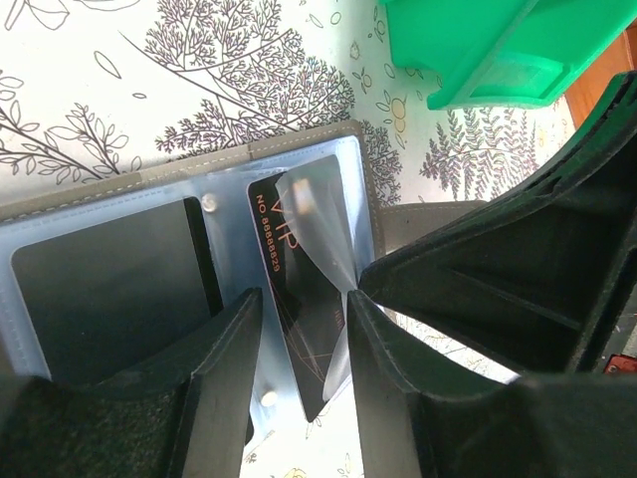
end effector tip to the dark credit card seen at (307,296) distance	1.0 centimetres
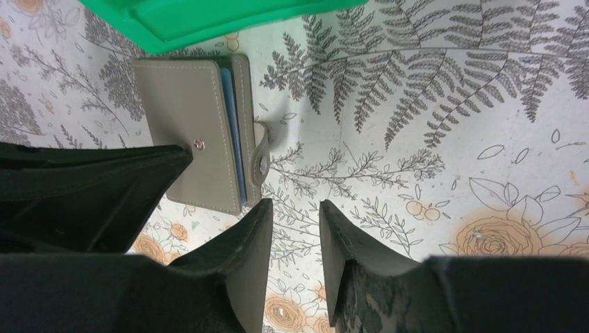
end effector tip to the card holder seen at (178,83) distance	10.6 centimetres
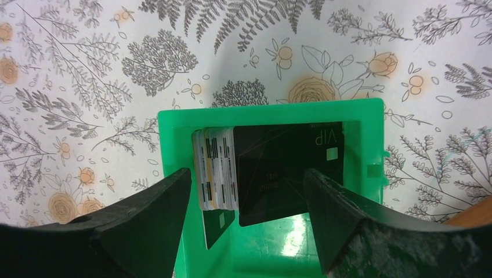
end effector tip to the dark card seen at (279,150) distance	2.5 centimetres
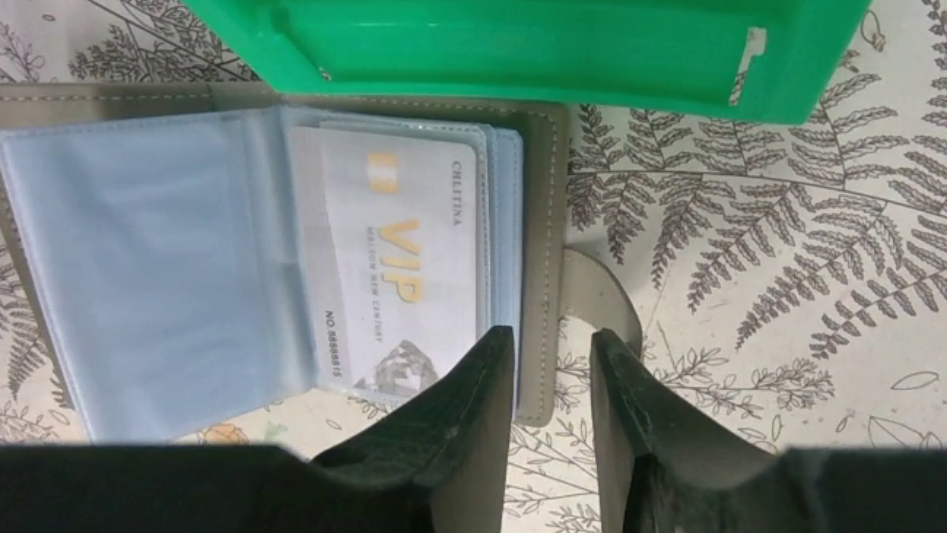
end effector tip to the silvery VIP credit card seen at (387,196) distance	6.4 centimetres
